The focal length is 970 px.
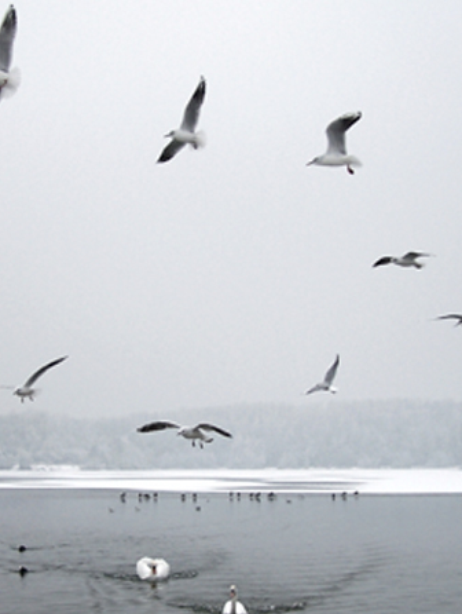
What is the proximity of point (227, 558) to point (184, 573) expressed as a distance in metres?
3.06

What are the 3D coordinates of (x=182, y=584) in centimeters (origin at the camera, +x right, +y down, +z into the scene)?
(-114, 651, 2243)

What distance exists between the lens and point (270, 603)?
19.8 m

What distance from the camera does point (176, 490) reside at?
2506 inches

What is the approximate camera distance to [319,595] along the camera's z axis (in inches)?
814

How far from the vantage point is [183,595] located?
20.9m

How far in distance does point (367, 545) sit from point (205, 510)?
56.2 ft

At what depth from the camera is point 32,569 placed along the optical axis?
24536 millimetres

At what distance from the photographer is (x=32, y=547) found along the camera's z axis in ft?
95.7

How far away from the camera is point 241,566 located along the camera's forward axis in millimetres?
25227

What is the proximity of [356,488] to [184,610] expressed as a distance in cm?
4851

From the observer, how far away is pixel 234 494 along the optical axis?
5725 centimetres

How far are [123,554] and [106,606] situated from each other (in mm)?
8318

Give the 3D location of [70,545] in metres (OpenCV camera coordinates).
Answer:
(-5.01, 7.48, 29.75)

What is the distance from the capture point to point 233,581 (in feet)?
74.5

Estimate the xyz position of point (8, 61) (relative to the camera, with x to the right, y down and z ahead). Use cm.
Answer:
(-256, -281, 1117)
